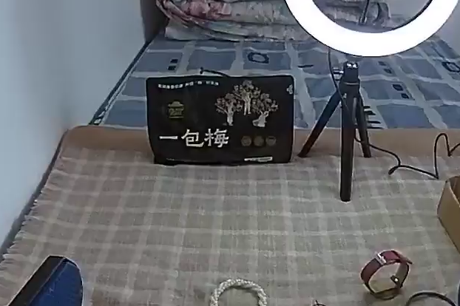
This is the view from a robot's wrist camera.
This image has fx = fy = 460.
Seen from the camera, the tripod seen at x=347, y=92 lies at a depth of 27 in.
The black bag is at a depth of 29 in.
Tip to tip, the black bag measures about 9 in.
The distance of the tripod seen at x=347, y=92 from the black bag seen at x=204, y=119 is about 9 in.
